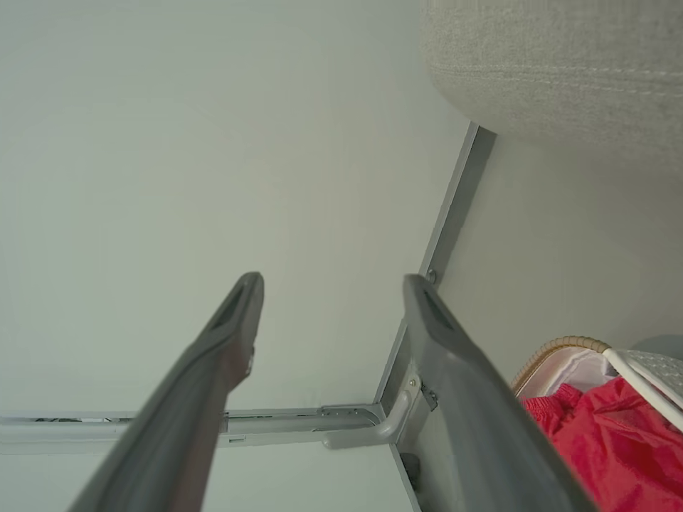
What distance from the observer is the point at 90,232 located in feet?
1.88

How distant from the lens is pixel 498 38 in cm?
22.1

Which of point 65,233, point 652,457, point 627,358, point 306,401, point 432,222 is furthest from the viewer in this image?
point 306,401

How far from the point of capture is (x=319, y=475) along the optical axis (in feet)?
2.39

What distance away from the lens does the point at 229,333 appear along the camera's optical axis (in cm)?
8.4

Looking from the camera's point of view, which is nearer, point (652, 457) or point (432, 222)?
point (652, 457)

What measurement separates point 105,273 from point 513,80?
2.244 feet

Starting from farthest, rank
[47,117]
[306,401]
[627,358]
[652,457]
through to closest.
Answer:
[306,401]
[47,117]
[627,358]
[652,457]

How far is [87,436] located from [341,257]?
0.65 m

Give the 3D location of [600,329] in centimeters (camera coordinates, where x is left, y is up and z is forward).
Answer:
(-34.4, -9.8, 47.6)

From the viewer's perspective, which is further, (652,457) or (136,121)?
(136,121)

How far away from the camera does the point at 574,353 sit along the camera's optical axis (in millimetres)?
377

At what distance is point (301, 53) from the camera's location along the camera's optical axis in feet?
1.77

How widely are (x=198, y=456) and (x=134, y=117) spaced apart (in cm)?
59.9

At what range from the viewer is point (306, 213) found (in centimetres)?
66.6

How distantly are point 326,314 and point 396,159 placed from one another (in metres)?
0.36

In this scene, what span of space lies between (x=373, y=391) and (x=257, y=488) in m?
0.38

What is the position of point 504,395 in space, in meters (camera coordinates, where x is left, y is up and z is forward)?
(-0.031, -0.027, 0.069)

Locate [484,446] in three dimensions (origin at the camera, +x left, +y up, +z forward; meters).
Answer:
(-0.026, -0.034, 0.063)

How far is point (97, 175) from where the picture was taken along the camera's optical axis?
0.54 m

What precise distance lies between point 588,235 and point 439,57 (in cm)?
36.2

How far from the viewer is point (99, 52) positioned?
1.548 feet

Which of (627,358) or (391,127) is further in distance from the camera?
(391,127)
